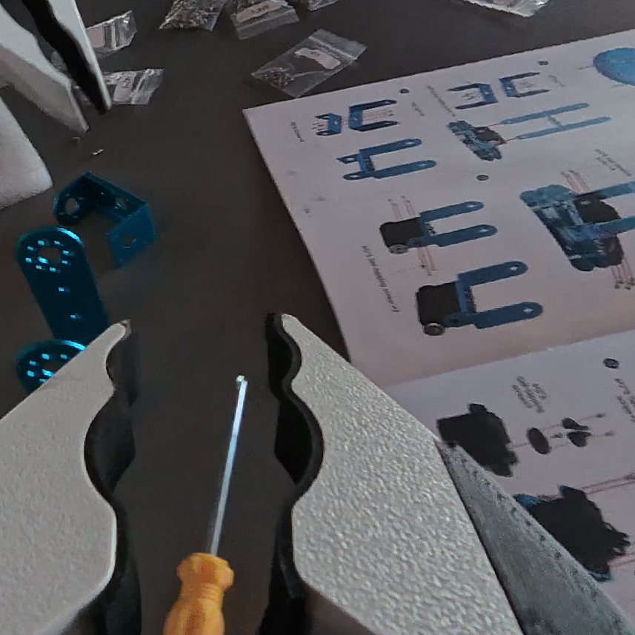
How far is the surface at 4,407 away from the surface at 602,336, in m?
0.247m
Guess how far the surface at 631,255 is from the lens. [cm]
28.1cm
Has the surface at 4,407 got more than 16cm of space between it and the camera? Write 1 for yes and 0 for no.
1
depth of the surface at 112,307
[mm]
264mm
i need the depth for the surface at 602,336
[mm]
267mm
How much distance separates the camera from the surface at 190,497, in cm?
20.8cm
